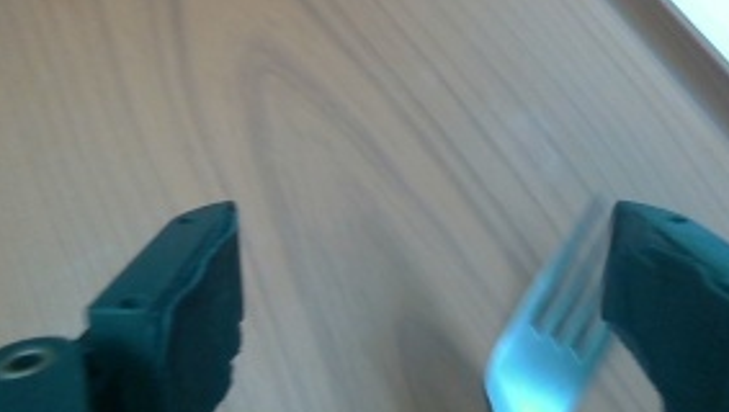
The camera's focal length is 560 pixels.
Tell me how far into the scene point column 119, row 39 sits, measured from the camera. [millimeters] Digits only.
203
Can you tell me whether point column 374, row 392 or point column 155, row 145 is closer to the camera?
point column 374, row 392
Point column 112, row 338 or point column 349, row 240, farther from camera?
point column 349, row 240
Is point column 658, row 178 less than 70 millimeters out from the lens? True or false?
False
